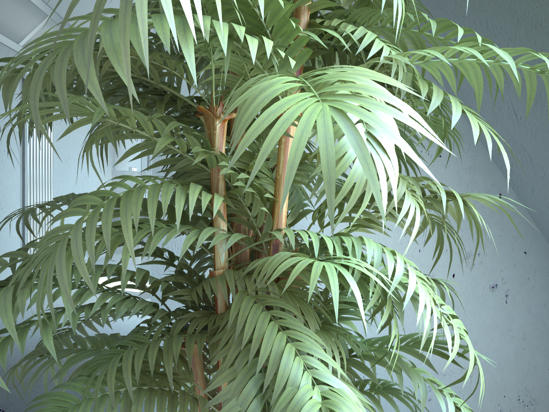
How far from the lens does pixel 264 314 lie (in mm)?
644

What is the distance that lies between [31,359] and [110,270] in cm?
23

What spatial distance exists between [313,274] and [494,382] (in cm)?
179

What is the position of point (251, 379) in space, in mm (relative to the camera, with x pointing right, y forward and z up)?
(-28, 587, -214)

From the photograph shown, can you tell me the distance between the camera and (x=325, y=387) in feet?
1.88

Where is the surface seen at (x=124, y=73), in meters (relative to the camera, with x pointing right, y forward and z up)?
(-0.13, 0.41, 0.12)

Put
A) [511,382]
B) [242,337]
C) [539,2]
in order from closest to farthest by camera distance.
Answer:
[242,337] < [539,2] < [511,382]

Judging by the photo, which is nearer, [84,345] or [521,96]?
[84,345]

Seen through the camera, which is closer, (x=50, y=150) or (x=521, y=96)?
(x=521, y=96)

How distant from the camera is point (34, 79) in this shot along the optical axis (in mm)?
396

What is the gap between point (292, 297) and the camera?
2.30ft

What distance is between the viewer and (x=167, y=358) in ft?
2.19

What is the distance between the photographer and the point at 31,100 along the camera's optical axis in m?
0.39

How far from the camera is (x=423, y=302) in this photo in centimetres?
61

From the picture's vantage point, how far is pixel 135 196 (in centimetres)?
62

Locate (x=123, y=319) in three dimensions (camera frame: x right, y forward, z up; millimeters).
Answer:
(-336, 1055, -252)

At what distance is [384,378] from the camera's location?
6.33 ft

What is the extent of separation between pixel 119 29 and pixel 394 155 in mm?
289

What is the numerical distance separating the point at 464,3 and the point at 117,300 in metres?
1.34

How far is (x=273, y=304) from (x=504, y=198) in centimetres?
157

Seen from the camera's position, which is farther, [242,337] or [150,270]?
[150,270]

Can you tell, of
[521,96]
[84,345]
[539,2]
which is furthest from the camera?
[521,96]

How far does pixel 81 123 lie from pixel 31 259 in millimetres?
208
